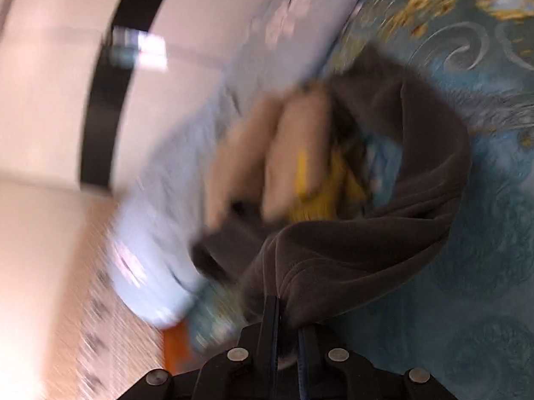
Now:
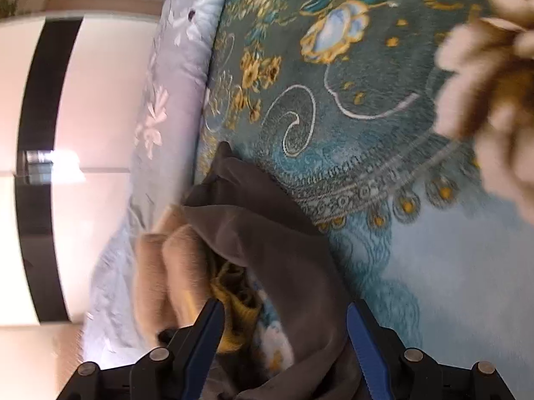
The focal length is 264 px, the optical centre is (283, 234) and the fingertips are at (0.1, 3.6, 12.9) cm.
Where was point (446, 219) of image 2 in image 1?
out of view
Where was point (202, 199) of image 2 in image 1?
[348, 79]
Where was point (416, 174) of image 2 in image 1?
out of view
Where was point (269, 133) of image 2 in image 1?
[430, 50]
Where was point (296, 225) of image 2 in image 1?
[451, 114]
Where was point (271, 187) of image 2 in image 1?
[425, 88]
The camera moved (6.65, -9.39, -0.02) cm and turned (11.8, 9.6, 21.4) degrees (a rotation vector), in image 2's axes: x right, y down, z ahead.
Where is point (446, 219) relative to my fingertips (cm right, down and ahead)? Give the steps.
In image 1: out of view, so can't triangulate
Estimated depth ≈ 13.6 cm
Right of the camera ≈ 9.8 cm
Down from the camera ≈ -0.9 cm
From the fingertips = (right, down, depth) - fingertips = (9.8, -0.9, 13.6) - (0.1, 3.6, 12.9) = (9.7, -4.5, 0.7) cm
Would closing now pinch that exact spot? no
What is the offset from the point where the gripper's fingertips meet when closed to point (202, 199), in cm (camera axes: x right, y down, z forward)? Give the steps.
In image 1: (348, 79)
Lens distortion: too large to triangulate
Estimated depth ≈ 32.1 cm
Right of the camera ≈ -10.2 cm
Down from the camera ≈ -4.4 cm
From the fingertips = (right, down, depth) - fingertips = (-10.2, -4.4, 32.1) - (0.1, 3.6, 12.9) = (-10.3, -8.0, 19.2) cm
Would closing now pinch that exact spot? no
